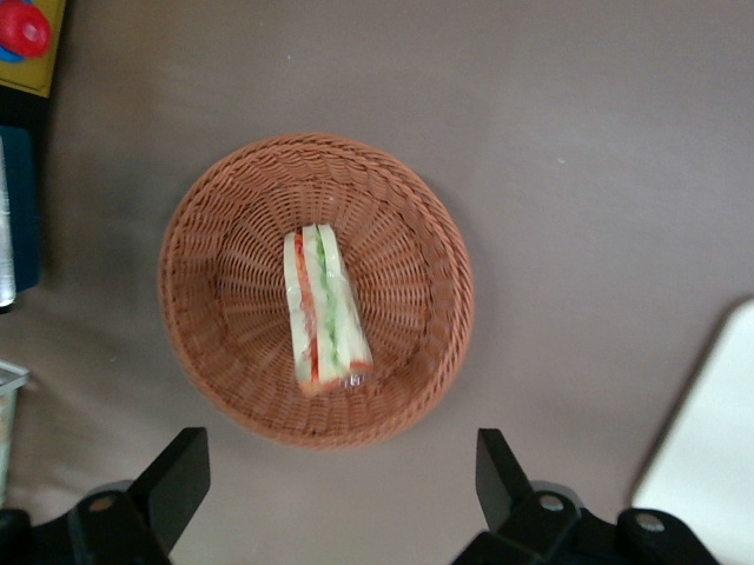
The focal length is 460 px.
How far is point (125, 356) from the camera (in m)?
0.51
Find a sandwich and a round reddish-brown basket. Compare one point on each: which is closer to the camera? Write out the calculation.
Sandwich: pixel (325, 311), depth: about 37.5 cm
Round reddish-brown basket: pixel (236, 212), depth: about 44.6 cm
Comparison: 37.5 < 44.6
Answer: sandwich
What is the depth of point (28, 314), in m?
0.52
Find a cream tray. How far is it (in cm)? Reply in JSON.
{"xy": [707, 447], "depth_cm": 44.6}
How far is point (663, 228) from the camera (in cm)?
41.2
